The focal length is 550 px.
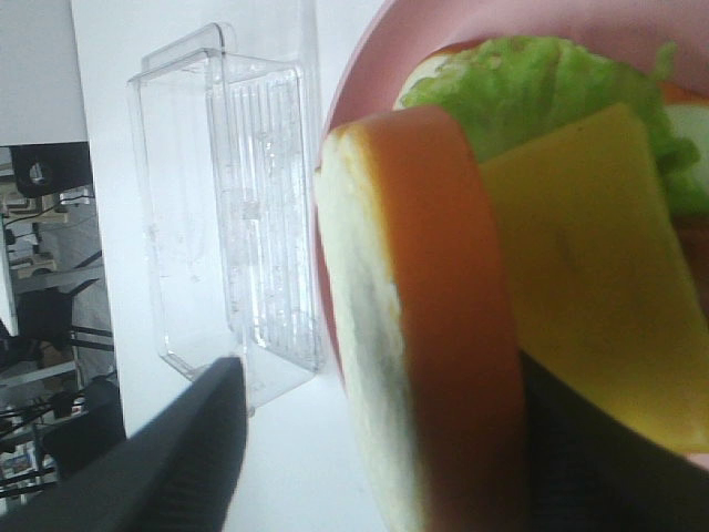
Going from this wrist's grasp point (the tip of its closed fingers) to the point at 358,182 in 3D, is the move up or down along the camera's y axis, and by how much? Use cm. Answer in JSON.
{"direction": "up", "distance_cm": 4.3}

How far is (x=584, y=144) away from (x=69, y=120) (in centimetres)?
62.6

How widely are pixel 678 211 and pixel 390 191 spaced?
0.235 feet

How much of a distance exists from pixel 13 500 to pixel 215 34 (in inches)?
97.05

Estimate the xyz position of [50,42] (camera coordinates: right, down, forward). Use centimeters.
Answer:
(-33.1, -22.0, 60.8)

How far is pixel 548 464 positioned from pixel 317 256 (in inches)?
6.25

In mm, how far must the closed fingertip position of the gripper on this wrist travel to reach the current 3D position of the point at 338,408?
192

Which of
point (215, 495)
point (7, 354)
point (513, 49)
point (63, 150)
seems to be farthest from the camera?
point (7, 354)

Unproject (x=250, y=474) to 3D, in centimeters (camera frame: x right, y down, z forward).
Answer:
(-7.7, 16.8, 41.0)

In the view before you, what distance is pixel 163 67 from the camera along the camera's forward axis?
1.010 feet

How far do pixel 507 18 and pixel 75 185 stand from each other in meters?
1.300

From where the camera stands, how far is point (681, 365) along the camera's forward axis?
4.86 inches

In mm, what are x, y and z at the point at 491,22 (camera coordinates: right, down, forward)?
(43, -71, 179)

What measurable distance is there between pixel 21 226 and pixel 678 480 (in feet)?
13.412

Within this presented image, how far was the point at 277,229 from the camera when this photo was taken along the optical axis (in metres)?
0.321

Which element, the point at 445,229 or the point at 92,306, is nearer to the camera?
the point at 445,229

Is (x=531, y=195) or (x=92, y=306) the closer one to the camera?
(x=531, y=195)

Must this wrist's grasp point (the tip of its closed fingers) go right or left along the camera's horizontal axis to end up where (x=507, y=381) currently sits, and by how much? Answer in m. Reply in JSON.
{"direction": "right", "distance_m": 0.026}

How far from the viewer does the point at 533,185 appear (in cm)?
14.4

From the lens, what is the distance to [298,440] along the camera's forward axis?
0.346m

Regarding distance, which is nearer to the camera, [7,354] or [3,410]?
[7,354]

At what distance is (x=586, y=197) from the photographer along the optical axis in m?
0.134

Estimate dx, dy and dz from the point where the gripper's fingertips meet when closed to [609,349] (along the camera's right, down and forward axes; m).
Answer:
(0.061, -0.006, 0.015)

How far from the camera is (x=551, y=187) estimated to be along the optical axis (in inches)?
5.52

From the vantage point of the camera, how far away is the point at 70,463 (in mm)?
1589

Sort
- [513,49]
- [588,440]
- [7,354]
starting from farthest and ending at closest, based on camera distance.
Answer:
[7,354] → [513,49] → [588,440]

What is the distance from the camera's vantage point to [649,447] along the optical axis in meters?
0.078
